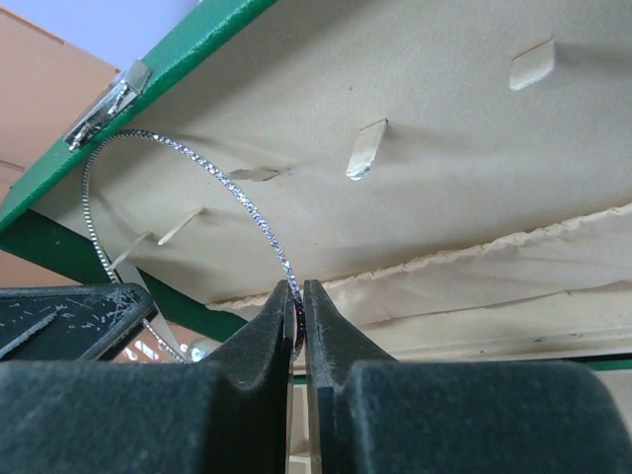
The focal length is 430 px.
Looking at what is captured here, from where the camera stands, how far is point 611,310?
164 millimetres

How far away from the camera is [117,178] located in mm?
152

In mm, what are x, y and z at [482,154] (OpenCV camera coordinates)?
(46, -23, 120)

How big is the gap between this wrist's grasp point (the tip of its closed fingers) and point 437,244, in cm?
5.4

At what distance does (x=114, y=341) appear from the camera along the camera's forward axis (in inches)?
6.66

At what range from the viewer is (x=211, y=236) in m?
0.18

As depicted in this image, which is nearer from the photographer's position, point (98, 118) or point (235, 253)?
point (98, 118)

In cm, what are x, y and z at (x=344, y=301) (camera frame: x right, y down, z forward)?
(1.3, 3.1, 20.3)

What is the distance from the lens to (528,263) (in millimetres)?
155

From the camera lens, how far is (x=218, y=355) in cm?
8.2

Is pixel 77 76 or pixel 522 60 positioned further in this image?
pixel 77 76

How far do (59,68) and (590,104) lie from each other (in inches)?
10.76

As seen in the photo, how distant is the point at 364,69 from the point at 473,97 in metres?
0.03

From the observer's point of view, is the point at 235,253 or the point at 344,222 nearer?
the point at 344,222

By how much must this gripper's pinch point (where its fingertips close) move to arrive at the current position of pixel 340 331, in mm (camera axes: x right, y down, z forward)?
(11, 4, -53)

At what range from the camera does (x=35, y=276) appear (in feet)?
0.83

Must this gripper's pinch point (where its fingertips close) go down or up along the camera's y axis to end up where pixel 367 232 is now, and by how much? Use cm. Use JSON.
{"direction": "up", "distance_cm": 1.9}

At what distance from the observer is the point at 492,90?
0.10 meters

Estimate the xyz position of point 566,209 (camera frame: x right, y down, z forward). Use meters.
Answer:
(0.077, -0.008, 0.134)

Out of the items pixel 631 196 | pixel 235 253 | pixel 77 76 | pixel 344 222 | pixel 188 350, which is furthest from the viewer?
pixel 77 76

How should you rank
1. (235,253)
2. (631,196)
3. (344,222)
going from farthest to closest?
(235,253) > (344,222) > (631,196)

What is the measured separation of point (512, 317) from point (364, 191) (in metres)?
0.10

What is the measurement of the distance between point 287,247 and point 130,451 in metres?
0.15

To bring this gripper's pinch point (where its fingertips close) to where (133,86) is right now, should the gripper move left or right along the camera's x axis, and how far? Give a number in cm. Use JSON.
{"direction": "left", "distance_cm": 3.3}

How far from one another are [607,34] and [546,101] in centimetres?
1.8

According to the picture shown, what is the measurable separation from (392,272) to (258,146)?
3.07 inches

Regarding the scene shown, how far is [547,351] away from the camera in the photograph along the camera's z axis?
17.5 centimetres
